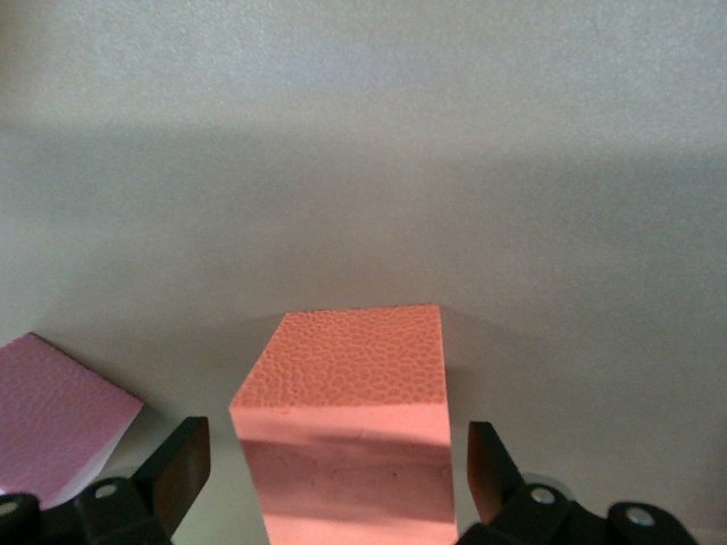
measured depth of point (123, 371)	19.4 cm.
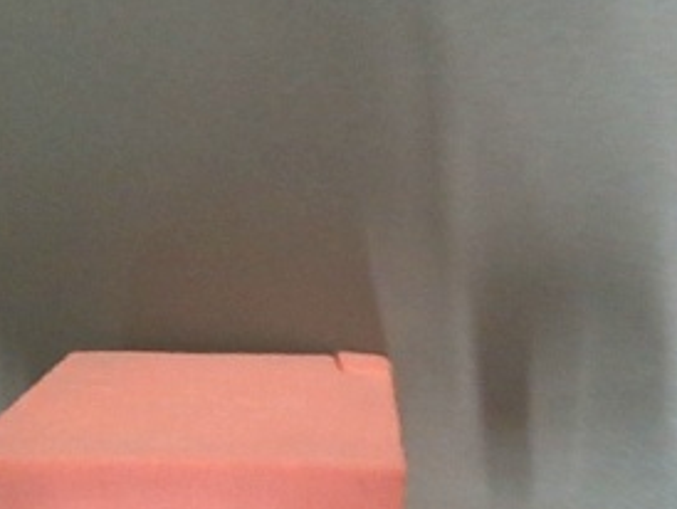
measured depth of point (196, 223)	18.5 cm.
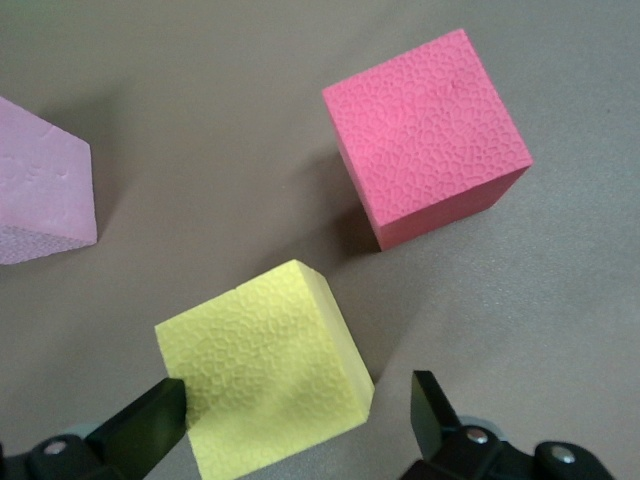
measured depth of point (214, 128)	22.6 cm.
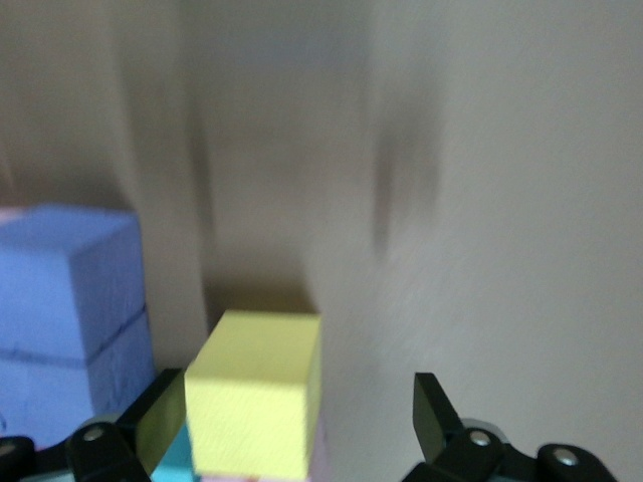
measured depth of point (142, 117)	20.2 cm.
